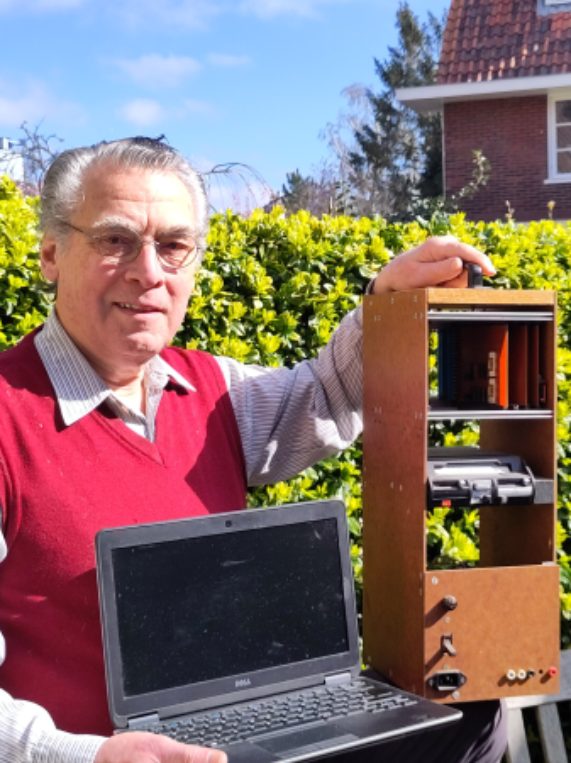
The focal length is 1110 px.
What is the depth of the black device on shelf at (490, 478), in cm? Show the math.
Endpoints: (426, 482), (553, 479)
True size ≈ 24.7 cm
Apparent size = sqrt((553 - 426)^2 + (482 - 479)^2) = 127 px
Distance from the camera = focal length * true size / apparent size = 1110 * 24.7 / 127 = 215.9 cm
